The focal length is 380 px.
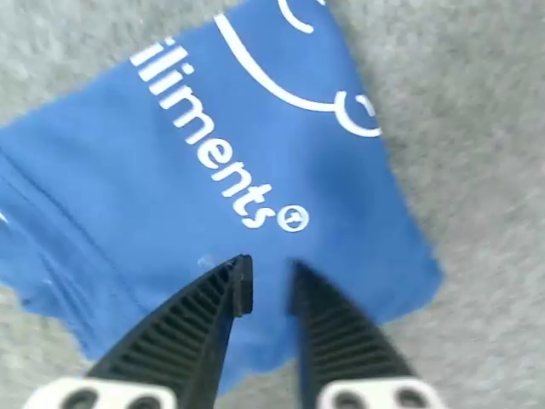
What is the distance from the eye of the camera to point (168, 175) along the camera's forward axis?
0.167 meters

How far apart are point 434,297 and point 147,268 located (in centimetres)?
14.8

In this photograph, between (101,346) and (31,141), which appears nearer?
(31,141)

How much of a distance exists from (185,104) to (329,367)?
0.394 ft

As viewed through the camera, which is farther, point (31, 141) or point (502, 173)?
point (502, 173)

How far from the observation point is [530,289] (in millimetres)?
208

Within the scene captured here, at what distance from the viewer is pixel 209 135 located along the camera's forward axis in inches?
6.47

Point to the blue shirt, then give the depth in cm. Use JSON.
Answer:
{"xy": [214, 170], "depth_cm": 16.8}

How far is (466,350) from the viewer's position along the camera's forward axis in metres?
0.216

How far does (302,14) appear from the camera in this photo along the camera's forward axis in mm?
162

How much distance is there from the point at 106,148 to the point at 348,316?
122 millimetres

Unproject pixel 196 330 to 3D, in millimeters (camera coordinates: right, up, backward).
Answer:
(-21, -31, -95)

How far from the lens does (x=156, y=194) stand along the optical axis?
0.168 metres

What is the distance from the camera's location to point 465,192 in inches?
7.53

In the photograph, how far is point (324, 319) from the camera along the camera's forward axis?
100 mm

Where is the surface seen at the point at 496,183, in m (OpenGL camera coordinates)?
(0.107, 0.011, -0.191)

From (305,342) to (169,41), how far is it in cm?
13.6
